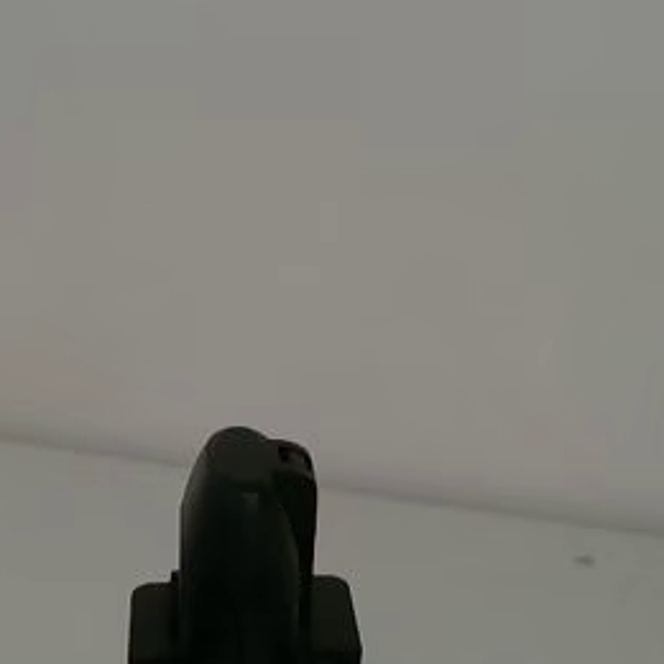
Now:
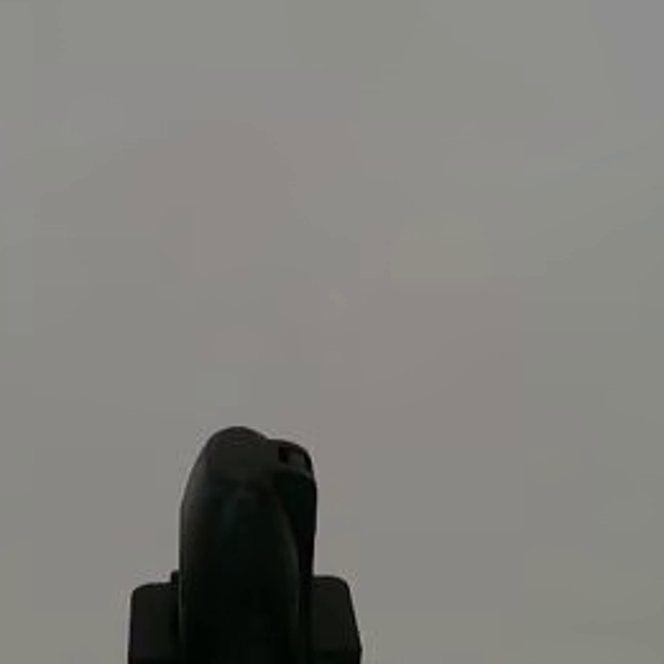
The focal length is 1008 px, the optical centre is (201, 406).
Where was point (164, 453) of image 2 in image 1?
out of view
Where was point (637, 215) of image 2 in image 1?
out of view
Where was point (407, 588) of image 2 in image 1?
[273, 132]
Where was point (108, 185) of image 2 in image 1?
out of view
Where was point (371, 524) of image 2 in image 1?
[246, 54]
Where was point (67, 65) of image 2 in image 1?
out of view
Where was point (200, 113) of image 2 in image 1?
out of view
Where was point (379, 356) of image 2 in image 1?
out of view
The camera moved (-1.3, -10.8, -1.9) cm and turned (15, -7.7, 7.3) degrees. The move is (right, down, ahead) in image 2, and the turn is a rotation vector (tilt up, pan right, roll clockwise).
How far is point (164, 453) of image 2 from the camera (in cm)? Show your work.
Same point in image 1: out of view, so can't triangulate
Depth ≈ 55.5 cm
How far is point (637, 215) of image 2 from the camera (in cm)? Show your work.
Same point in image 1: out of view, so can't triangulate
Depth ≈ 45.3 cm
